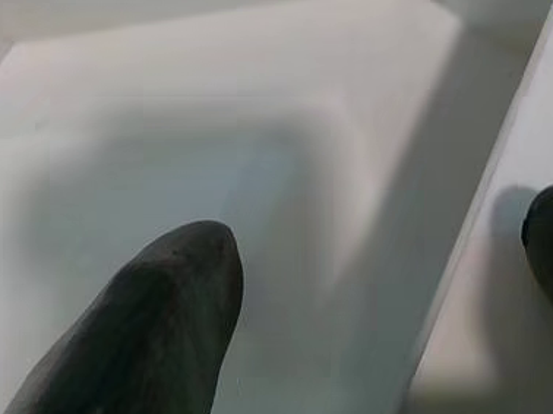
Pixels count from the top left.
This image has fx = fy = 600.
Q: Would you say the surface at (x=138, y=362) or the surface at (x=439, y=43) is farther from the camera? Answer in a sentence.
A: I'd go with the surface at (x=439, y=43).
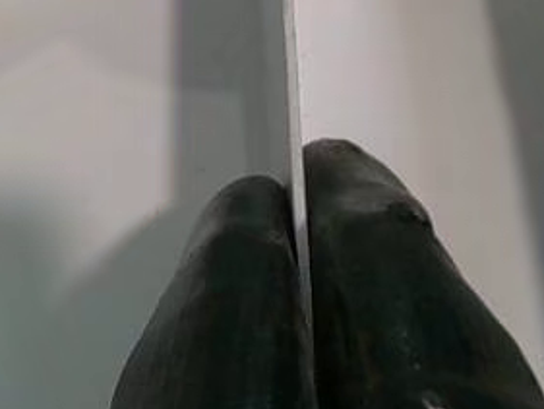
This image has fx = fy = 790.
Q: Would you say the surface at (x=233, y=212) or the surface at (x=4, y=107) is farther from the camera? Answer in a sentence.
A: I'd go with the surface at (x=4, y=107).
